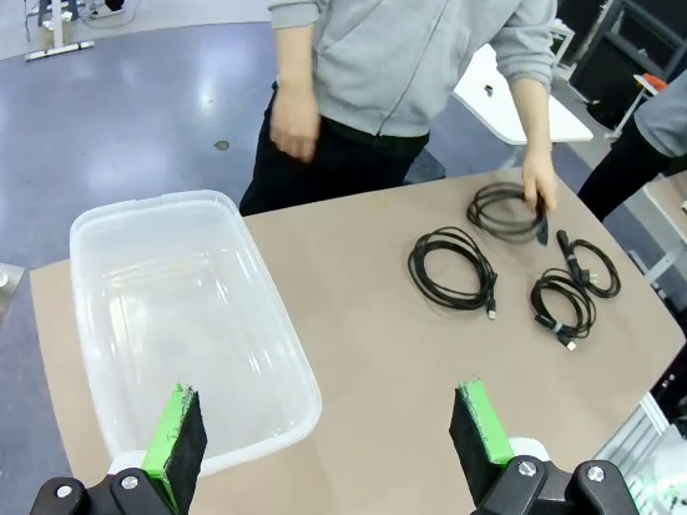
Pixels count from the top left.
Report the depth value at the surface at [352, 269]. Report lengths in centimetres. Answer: Approximately 69.2 cm
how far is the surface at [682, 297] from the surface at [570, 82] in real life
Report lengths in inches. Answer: Approximately 100.2 in
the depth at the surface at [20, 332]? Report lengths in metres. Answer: Approximately 1.215 m
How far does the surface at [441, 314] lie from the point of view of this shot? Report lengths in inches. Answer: Approximately 27.1 in
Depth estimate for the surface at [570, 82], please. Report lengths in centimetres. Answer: Approximately 392.6 cm
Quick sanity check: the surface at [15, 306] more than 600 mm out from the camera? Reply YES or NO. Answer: YES
